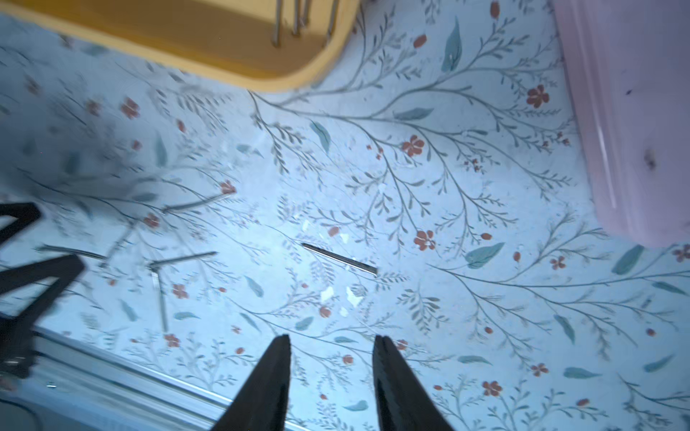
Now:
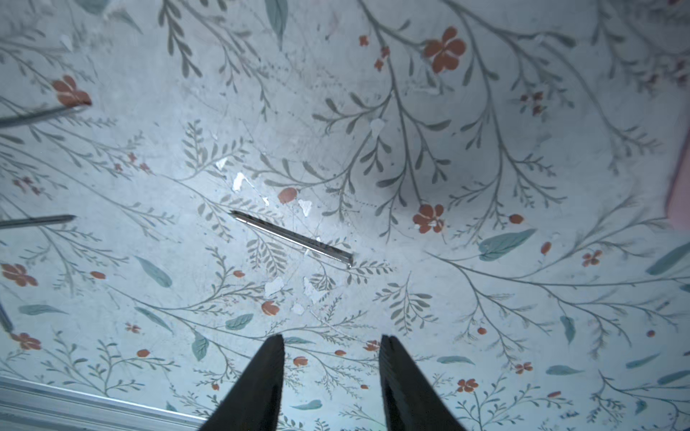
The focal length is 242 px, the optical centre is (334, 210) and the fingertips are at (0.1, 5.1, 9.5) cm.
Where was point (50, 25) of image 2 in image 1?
[224, 159]
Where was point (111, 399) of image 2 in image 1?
[212, 393]
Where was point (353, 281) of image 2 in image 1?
[380, 288]
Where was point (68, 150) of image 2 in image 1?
[221, 215]
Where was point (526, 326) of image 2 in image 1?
[525, 325]
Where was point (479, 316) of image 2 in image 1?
[482, 316]
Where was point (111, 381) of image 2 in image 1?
[216, 376]
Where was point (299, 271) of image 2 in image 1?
[342, 282]
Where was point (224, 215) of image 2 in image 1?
[297, 246]
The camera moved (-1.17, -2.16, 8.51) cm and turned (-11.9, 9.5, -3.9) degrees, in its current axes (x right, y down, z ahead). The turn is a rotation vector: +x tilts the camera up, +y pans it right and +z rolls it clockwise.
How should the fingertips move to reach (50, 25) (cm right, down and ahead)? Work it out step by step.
Same point in image 1: (224, 159)
Lens distortion: small
With the camera's turn undone = (224, 159) rotated by (11.9, -9.5, 3.9) degrees = (166, 84)
Parallax in x = 166 - 50 = 116 px
Pixels from centre = 166 - 334 = -168 px
Depth = (focal length · move right - pixels from centre · move ahead) / parallax = (242 · (-1.17) - (-168) · 8.51) / 116 = (-283.14 - (-1429.68)) / 116 = 1146.54 / 116 = 9.9 cm
Right of the camera ≈ -11.7 cm
Down from the camera ≈ -7.1 cm
Offset = (right, down, depth) - fingertips = (-11.7, -7.1, 9.9) - (0.1, 5.1, 9.5) = (-11.8, -12.2, 0.4) cm
Would the fingertips close on that exact spot? no
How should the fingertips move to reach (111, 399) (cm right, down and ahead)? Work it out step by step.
Same point in image 1: (212, 393)
Lens distortion: small
With the camera's turn undone = (212, 393) rotated by (11.9, -9.5, 3.9) degrees = (166, 328)
Parallax in y = 328 - 399 = -71 px
Pixels from centre = 328 - 210 = 118 px
Depth = (focal length · move down - pixels from centre · move ahead) / parallax = (242 · (-2.16) - 118 · 8.51) / (-71) = (-522.72 - 1004.18) / (-71) = -1526.9 / (-71) = 21.5 cm
Right of the camera ≈ -19.9 cm
Down from the camera ≈ 15.8 cm
Offset = (right, down, depth) - fingertips = (-19.9, 15.8, 21.5) - (0.1, 5.1, 9.5) = (-20.0, 10.7, 12.0) cm
Would the fingertips close on that exact spot? no
